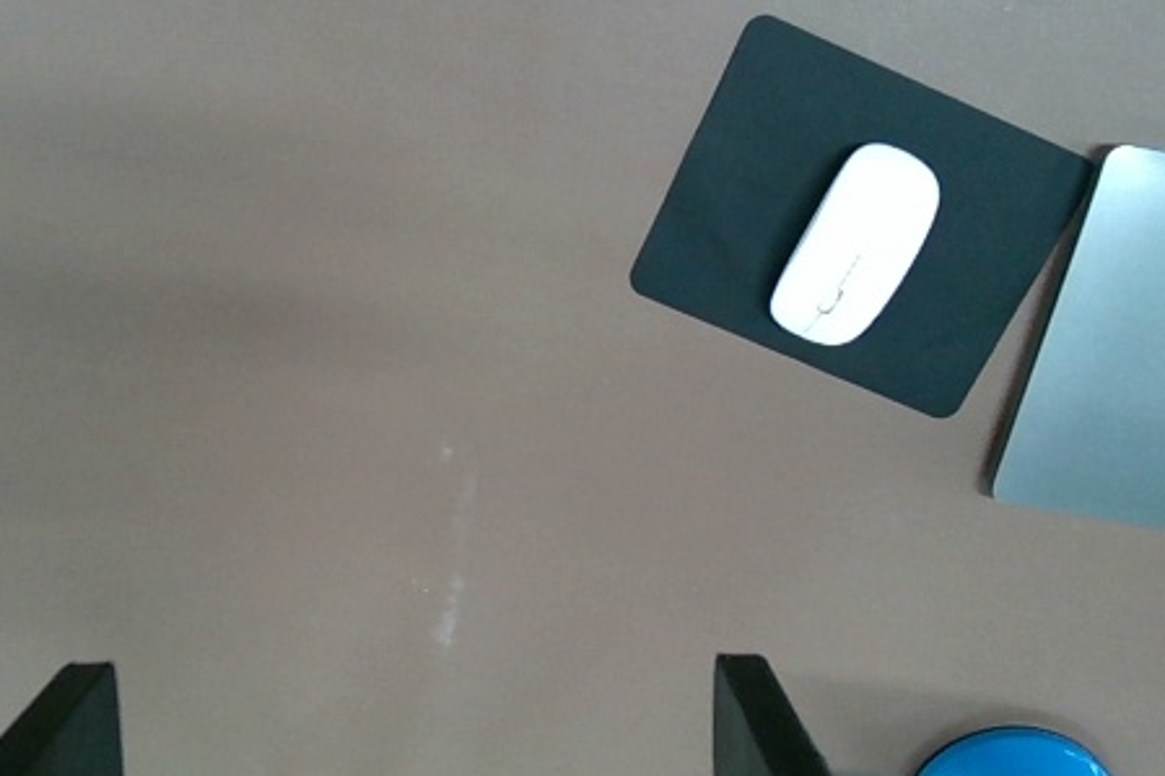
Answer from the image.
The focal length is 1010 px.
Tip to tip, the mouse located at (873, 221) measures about 11 centimetres.
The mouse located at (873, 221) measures 6 centimetres across.
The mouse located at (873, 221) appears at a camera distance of 52 centimetres.
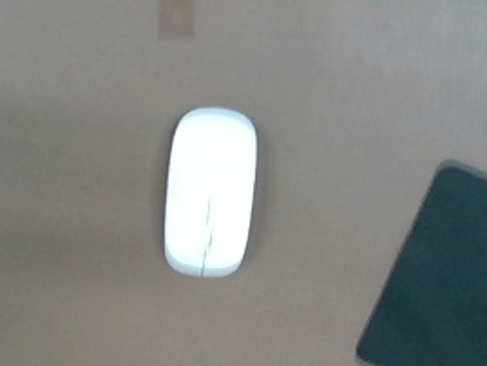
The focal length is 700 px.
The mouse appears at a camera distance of 48 centimetres.
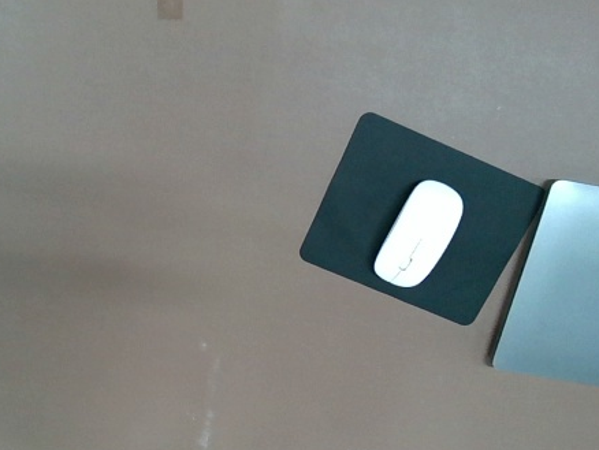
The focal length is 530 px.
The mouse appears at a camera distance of 52 centimetres.
